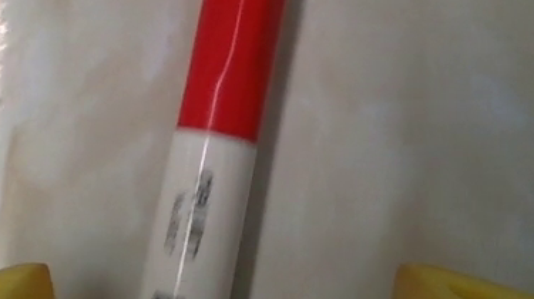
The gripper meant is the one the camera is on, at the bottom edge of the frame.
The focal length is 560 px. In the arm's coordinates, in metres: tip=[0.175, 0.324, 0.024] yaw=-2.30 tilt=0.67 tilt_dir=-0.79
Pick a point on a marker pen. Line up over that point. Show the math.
Marker pen: pixel (192, 276)
Where the gripper would land: (224, 293)
Offset right in the image ≈ -0.005 m
Offset up in the image ≈ 0.003 m
Image right, in the arm's axes = (cos(yaw), sin(yaw)) = (cos(-2.30), sin(-2.30)) = (-0.666, -0.746)
Image up, in the arm's axes = (-sin(yaw), cos(yaw)) = (0.746, -0.666)
Move = offset right × image right + offset up × image up = -0.005 × (-0.666, -0.746) + 0.003 × (0.746, -0.666) = (0.006, 0.002) m
Goal = tip + move = (0.175, 0.324) + (0.006, 0.002) = (0.181, 0.326) m
Distance to move = √(0.006² + 0.002²) = 0.006 m
Lined up to begin with (within 0.02 m)? 0.006 < 0.02, so yes
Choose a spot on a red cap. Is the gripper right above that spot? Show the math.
Red cap: pixel (235, 27)
Where the gripper would land: (224, 293)
Offset right in the image ≈ 0.002 m
Offset up in the image ≈ 0.046 m
Image right, in the arm's axes = (cos(yaw), sin(yaw)) = (cos(-2.30), sin(-2.30)) = (-0.666, -0.746)
Image up, in the arm's axes = (-sin(yaw), cos(yaw)) = (0.746, -0.666)
Move = offset right × image right + offset up × image up = 0.002 × (-0.666, -0.746) + 0.046 × (0.746, -0.666) = (0.033, -0.032) m
Goal = tip + move = (0.175, 0.324) + (0.033, -0.032) = (0.208, 0.292) m
Distance to move = √(0.033² + (-0.032)²) = 0.046 m
Lined up (within 0.02 m)? 0.046 ≥ 0.02, so no
